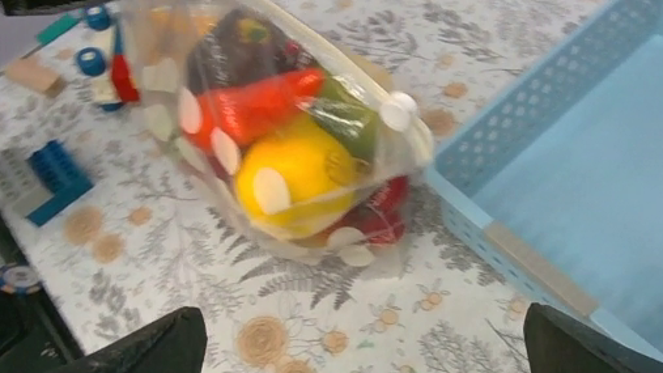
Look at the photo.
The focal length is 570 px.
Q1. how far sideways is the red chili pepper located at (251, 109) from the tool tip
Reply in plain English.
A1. I need to move sideways to line up with the red chili pepper located at (251, 109), and the move is 2.4 inches left.

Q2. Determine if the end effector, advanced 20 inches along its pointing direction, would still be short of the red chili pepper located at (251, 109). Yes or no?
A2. no

